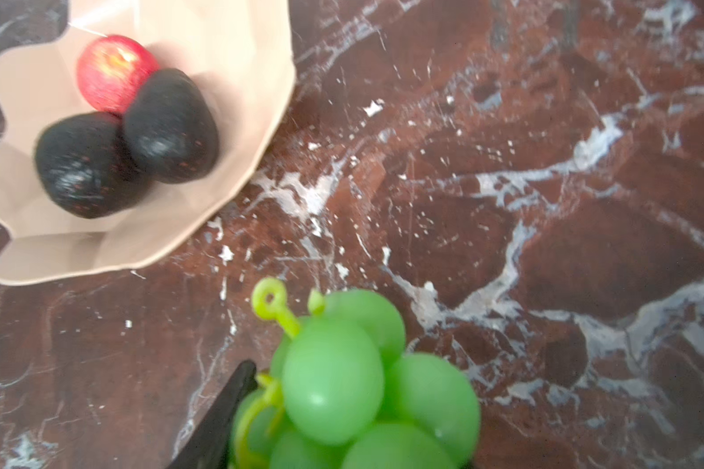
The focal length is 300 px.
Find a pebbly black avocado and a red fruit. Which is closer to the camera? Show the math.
Pebbly black avocado: pixel (169, 125), depth ≈ 18.3 cm
Red fruit: pixel (116, 64), depth ≈ 22.0 cm
Compare the depths: 18.3 < 22.0
Answer: pebbly black avocado
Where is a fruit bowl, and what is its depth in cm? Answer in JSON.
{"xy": [202, 10], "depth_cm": 25.0}
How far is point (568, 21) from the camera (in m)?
0.203
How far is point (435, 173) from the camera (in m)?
0.193
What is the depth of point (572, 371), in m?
0.146
